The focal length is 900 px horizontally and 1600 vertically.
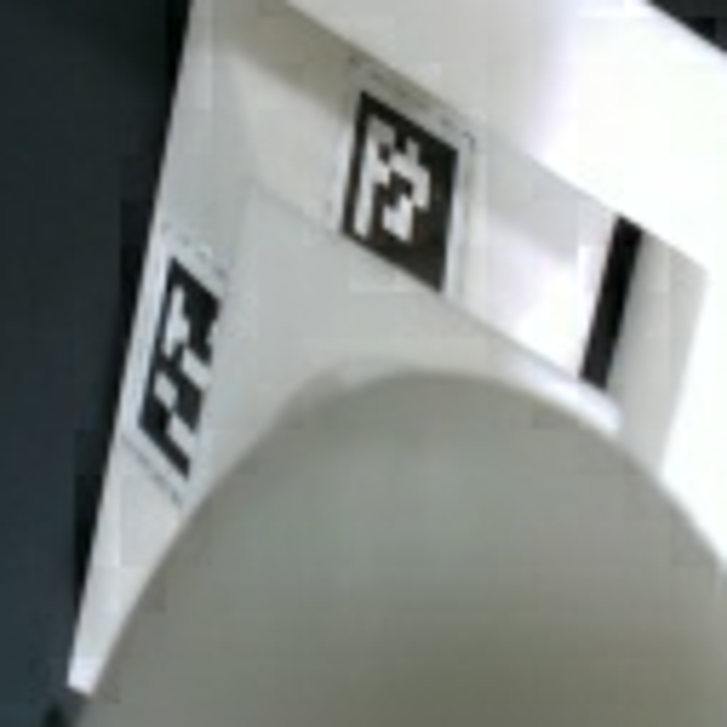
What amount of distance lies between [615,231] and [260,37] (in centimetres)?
7.8

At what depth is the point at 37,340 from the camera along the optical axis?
18.1 centimetres

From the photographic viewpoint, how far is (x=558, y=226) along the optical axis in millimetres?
176

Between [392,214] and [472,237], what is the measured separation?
1.6 cm

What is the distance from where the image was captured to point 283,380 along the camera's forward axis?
122 mm

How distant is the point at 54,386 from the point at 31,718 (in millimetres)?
41

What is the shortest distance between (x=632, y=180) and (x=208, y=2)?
79 mm

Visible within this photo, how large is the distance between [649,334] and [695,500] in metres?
0.02

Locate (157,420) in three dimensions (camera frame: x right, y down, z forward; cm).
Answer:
(-3.9, 0.6, 17.1)

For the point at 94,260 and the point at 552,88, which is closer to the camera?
the point at 552,88

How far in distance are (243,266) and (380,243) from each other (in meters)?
0.05

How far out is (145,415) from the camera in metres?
0.17

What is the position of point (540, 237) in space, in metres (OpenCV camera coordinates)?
(0.034, -0.014, 0.175)

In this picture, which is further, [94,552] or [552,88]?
[94,552]

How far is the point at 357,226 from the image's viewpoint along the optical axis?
16.7 cm

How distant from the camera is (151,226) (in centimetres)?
18.0

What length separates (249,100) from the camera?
6.40 inches

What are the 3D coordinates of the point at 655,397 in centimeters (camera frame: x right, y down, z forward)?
(5.6, 0.4, 17.4)

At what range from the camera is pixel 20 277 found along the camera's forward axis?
0.586 ft

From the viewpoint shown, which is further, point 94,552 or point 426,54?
point 94,552

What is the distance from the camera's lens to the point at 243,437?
0.12 meters
